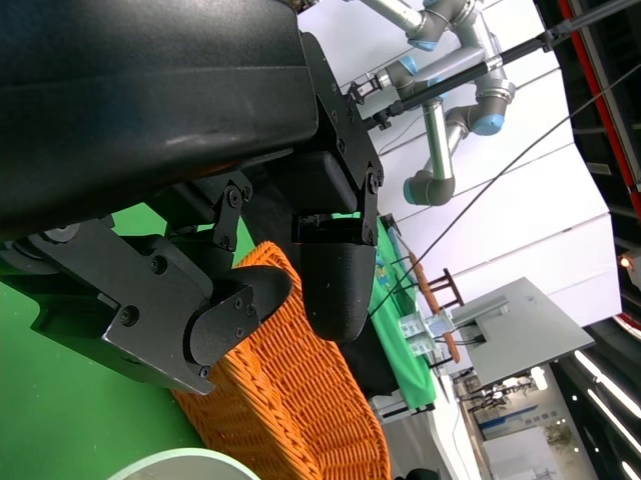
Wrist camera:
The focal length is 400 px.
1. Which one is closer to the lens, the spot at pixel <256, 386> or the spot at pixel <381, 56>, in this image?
The spot at pixel <256, 386>
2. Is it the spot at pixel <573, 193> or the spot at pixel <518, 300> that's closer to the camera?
The spot at pixel <518, 300>
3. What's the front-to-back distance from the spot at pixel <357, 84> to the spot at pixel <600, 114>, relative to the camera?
2.15 meters
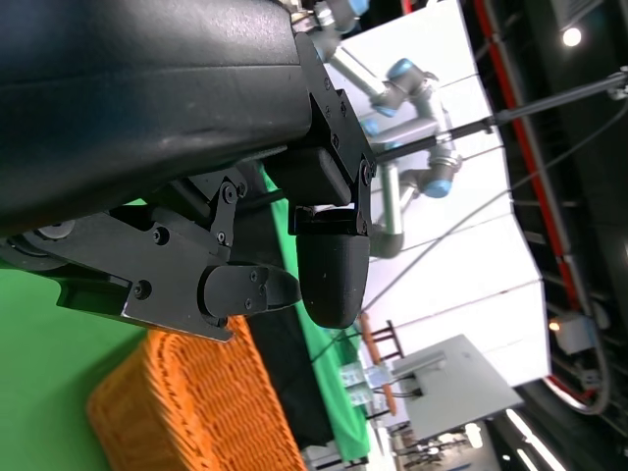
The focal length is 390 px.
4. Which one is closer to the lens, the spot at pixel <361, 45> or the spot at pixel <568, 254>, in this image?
The spot at pixel <361, 45>
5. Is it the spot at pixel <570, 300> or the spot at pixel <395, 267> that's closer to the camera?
The spot at pixel <395, 267>
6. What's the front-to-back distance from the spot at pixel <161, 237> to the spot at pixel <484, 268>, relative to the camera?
1.89 meters
